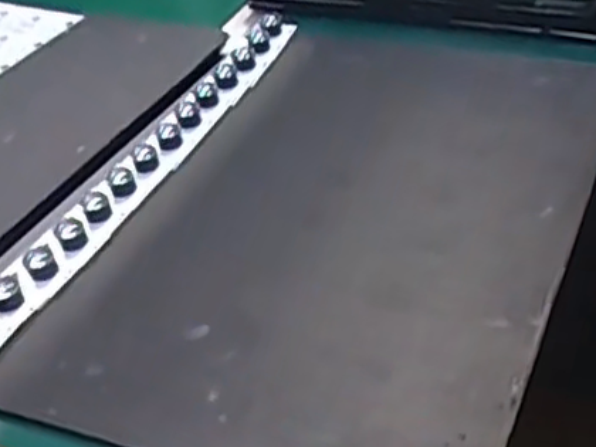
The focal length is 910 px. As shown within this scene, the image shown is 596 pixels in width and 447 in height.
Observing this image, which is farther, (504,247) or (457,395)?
(504,247)

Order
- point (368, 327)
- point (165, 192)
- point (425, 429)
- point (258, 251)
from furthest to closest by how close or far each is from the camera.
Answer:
point (165, 192) > point (258, 251) > point (368, 327) > point (425, 429)

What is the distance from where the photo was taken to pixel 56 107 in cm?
78.5

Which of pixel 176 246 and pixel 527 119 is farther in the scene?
pixel 527 119

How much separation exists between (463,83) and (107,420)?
42.9 cm

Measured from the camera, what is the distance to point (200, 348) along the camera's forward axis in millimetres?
568

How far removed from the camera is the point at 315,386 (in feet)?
1.720

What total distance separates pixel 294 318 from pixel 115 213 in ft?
0.620

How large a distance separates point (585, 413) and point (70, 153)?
0.650 meters

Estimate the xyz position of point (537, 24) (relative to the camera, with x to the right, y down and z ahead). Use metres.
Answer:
(0.220, -0.183, 0.828)

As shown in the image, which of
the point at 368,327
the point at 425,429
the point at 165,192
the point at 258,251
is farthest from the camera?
the point at 165,192

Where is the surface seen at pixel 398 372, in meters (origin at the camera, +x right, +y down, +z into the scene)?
(0.059, 0.087, 0.528)

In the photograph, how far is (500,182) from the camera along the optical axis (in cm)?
67.0

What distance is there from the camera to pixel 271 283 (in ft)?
1.956

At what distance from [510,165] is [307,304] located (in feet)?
0.700

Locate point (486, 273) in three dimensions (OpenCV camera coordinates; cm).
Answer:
(12.4, 3.3, 59.3)

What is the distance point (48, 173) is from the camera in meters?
0.749

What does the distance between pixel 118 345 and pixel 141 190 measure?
171mm

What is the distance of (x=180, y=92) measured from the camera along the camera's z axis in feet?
2.569

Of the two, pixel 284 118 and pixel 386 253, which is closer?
pixel 386 253

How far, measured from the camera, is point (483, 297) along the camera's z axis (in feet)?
1.869

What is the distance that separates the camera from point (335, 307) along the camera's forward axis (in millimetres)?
576

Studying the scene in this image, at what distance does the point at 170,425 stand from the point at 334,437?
95 mm
